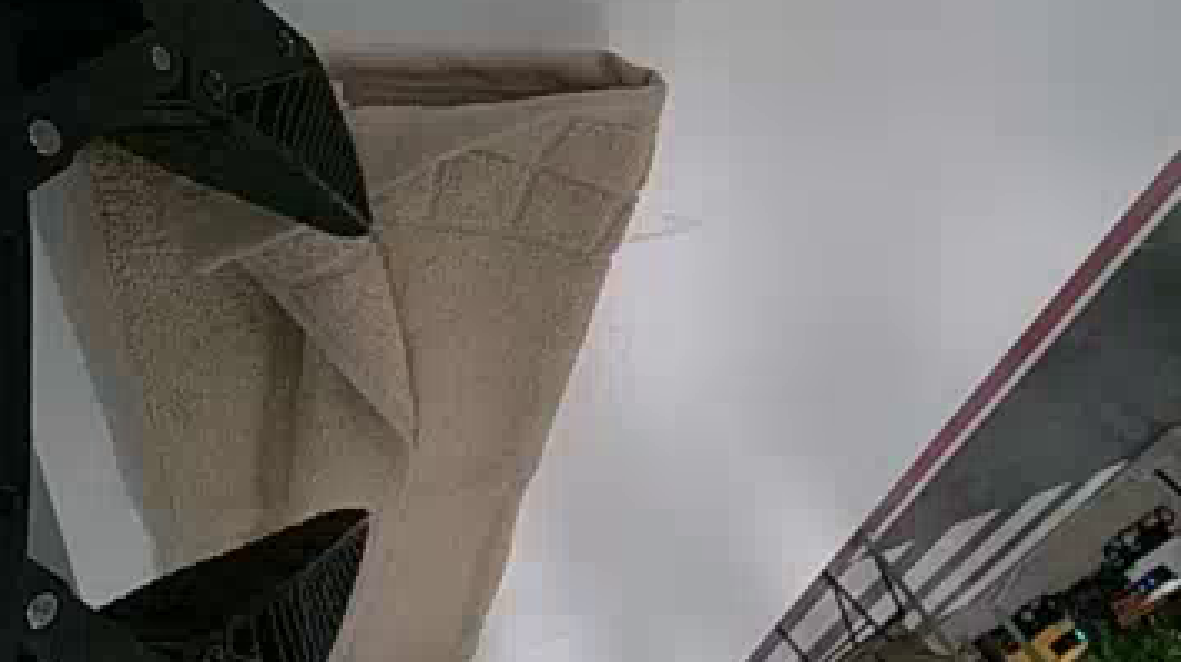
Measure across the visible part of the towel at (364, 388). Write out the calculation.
True size ≈ 19.5 cm
Opposite edges: (59, 277), (540, 452)
Size in pixels = sqrt((540 - 59)^2 + (452 - 277)^2) = 512 px
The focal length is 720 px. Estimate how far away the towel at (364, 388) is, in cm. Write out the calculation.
Depth = focal length * true size / size in pixels = 720 * 19.5 / 512 = 27.4 cm
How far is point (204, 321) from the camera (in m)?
0.234
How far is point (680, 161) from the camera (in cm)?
29.4
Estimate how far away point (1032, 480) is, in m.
4.672
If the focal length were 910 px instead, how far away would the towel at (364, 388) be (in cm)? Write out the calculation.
Depth = focal length * true size / size in pixels = 910 * 19.5 / 512 = 34.7 cm
